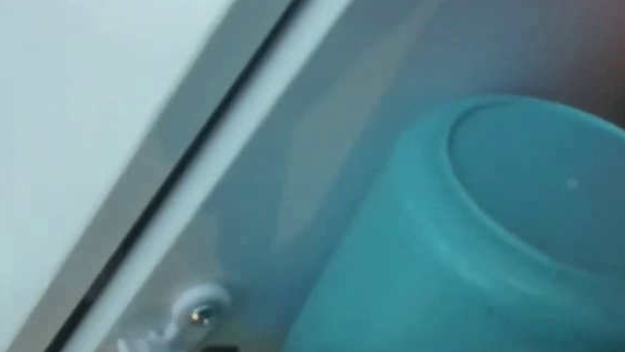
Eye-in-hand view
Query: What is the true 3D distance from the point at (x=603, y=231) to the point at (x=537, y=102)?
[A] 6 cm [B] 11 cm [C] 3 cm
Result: C
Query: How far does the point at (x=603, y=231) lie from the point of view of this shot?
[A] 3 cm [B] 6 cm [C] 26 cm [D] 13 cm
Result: D
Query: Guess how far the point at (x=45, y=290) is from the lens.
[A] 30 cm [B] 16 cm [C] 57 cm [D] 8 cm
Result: B
